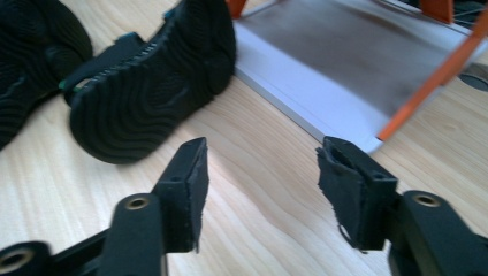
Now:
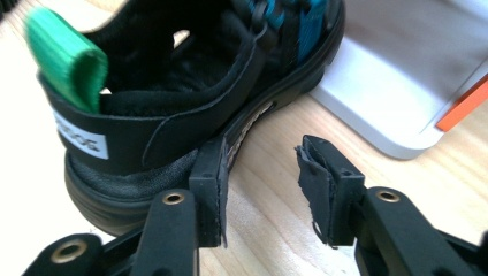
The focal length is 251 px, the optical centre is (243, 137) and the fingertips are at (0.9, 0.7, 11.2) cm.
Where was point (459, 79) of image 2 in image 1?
[403, 99]
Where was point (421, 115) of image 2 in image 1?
[366, 126]
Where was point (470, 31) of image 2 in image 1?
[421, 60]
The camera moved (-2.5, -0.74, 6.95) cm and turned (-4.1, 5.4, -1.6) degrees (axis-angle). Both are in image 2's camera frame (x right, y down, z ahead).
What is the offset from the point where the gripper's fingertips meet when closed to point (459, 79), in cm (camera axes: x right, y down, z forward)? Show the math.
In image 1: (403, 99)
Lens distortion: small
With the camera's turn undone = (403, 99) rotated by (4.1, -5.4, 1.6) degrees = (374, 87)
Parallax in x = 374 - 459 = -85 px
Pixels from centre = 374 - 243 = 131 px
Depth = (focal length * move right - pixels from centre * move ahead) / parallax = (251 * (-2.5) - 131 * 6.95) / (-85) = (-627.5 - 910.45) / (-85) = -1537.95 / (-85) = 18.1 cm
Right of the camera ≈ 15.8 cm
Down from the camera ≈ -4.2 cm
Offset = (right, down, depth) - fingertips = (15.8, -4.2, 18.1) - (0.9, 0.7, 11.2) = (14.9, -4.9, 6.9) cm
Between the fingers? no
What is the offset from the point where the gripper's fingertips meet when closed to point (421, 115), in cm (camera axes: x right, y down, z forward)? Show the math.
In image 1: (366, 126)
Lens distortion: small
With the camera's turn undone = (366, 126) rotated by (4.1, -5.4, 1.6) degrees = (339, 112)
Parallax in x = 339 - 421 = -82 px
Pixels from centre = 339 - 243 = 96 px
Depth = (focal length * move right - pixels from centre * move ahead) / parallax = (251 * (-2.5) - 96 * 6.95) / (-82) = (-627.5 - 667.2) / (-82) = -1294.7 / (-82) = 15.8 cm
Right of the camera = (x - centre x) * depth / focal length = (421 - 243) * 15.8 / 251 = 11.2 cm
Down from the camera = (y - centre y) * depth / focal length = (115 - 137) * 15.8 / 251 = -1.4 cm
Offset = (right, down, depth) - fingertips = (11.2, -1.4, 15.8) - (0.9, 0.7, 11.2) = (10.3, -2.1, 4.6) cm
Between the fingers? no
